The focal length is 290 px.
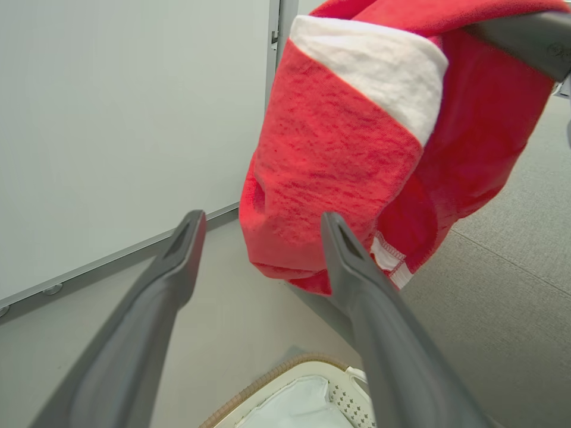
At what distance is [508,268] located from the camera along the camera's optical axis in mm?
353

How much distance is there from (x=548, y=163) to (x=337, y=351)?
1.461 ft

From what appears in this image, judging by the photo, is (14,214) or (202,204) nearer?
(14,214)

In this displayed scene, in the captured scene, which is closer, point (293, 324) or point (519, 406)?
point (519, 406)

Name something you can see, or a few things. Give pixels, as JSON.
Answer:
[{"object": "garment", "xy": [344, 136]}]

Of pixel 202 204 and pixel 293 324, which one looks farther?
pixel 202 204

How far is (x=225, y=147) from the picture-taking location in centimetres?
66.6

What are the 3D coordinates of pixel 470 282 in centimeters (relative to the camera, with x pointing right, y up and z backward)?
(22.0, -8.2, -37.1)

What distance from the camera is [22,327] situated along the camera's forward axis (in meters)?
0.504

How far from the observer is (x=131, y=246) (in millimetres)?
617

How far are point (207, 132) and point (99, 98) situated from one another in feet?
0.732

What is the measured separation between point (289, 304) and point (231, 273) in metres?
0.152

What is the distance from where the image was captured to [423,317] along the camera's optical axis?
41.8 cm

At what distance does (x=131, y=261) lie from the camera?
2.185 ft

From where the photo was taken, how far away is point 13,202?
0.411 metres

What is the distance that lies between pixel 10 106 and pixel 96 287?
15.71 inches

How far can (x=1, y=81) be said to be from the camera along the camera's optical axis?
33.3 cm

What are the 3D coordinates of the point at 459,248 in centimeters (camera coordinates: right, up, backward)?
(21.2, -4.2, -37.9)
